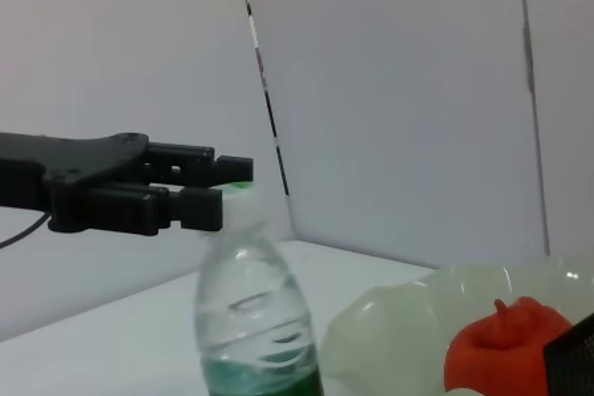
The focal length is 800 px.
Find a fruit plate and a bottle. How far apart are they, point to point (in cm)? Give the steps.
Fruit plate: pixel (384, 348), depth ≈ 55.4 cm
Bottle: pixel (254, 320), depth ≈ 39.4 cm
Gap in the image plane ≈ 8.5 cm
Depth gap = 55.4 - 39.4 = 16.0 cm
Distance = sqrt(gap in the image plane^2 + depth gap^2) = sqrt(8.5^2 + 16.0^2) = 18.1 cm
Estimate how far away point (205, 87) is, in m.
0.907
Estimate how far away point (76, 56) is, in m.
0.828
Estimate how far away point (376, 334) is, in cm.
55.5
